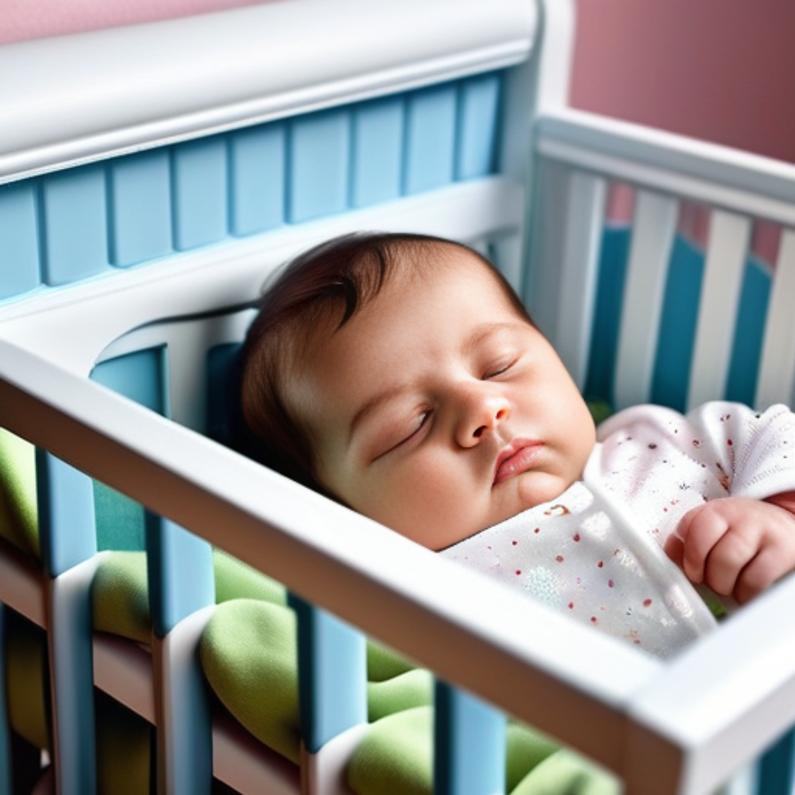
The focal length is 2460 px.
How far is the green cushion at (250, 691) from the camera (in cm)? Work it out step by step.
Opposite edges: (267, 602), (271, 748)
Real size ≈ 5.1 cm
Size in pixels = √((271 − 267)² + (748 − 602)²) = 146 px
Distance from the camera = focal length × real size / size in pixels = 2460 × 5.1 / 146 = 85.9 cm
